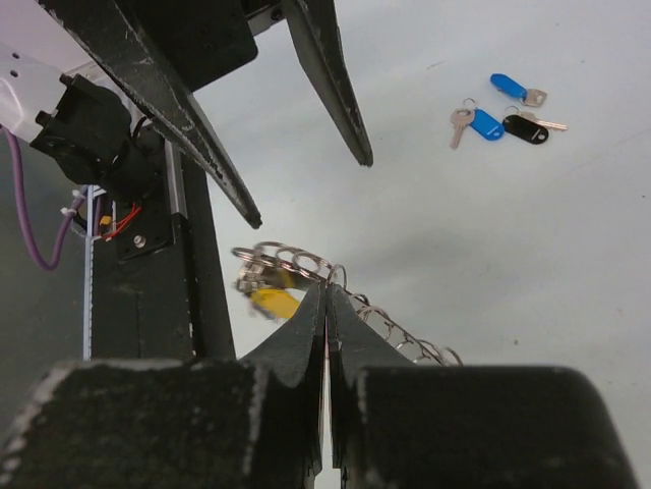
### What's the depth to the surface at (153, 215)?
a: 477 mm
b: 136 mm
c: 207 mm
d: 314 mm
a

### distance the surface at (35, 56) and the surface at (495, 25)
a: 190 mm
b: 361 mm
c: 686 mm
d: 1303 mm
c

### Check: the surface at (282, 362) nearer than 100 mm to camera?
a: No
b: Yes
b

